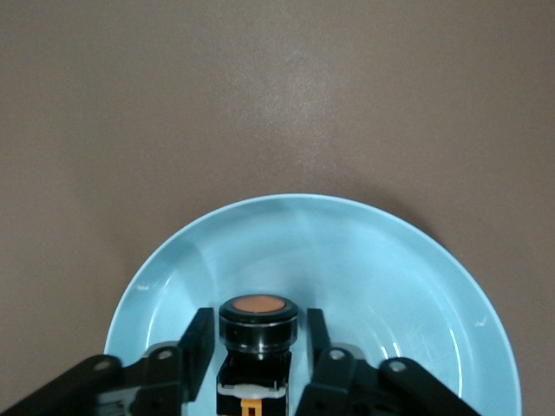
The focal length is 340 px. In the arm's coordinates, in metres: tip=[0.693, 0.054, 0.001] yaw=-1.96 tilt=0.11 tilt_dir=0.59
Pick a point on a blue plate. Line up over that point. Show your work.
Blue plate: pixel (364, 259)
Going straight down, the gripper lands at: (259, 338)
Gap right in the picture ≈ 0.051 m
Gap up in the picture ≈ 0.039 m
Picture right, in the arm's axes = (cos(yaw), sin(yaw)) = (cos(-1.96), sin(-1.96)) = (-0.379, -0.925)
Picture up, in the arm's axes = (-sin(yaw), cos(yaw)) = (0.925, -0.379)
Move = gap right · picture right + gap up · picture up = 0.051 · (-0.379, -0.925) + 0.039 · (0.925, -0.379) = (0.017, -0.062) m
Target = tip + move = (0.693, 0.054) + (0.017, -0.062) = (0.710, -0.008) m
Length of the move = √(0.017² + (-0.062)²) = 0.064 m
Lined up before moving (within 0.02 m)? 0.064 ≥ 0.02, so no
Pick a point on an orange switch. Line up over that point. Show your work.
Orange switch: pixel (257, 322)
Going straight down, the gripper lands at: (259, 338)
Gap right in the picture ≈ 0.004 m
Gap up in the picture ≈ 0.019 m
Picture right, in the arm's axes = (cos(yaw), sin(yaw)) = (cos(-1.96), sin(-1.96)) = (-0.379, -0.925)
Picture up, in the arm's axes = (-sin(yaw), cos(yaw)) = (0.925, -0.379)
Move = gap right · picture right + gap up · picture up = 0.004 · (-0.379, -0.925) + 0.019 · (0.925, -0.379) = (0.016, -0.011) m
Target = tip + move = (0.693, 0.054) + (0.016, -0.011) = (0.709, 0.043) m
Length of the move = √(0.016² + (-0.011)²) = 0.019 m
Lined up before moving (within 0.02 m)? 0.019 < 0.02, so yes
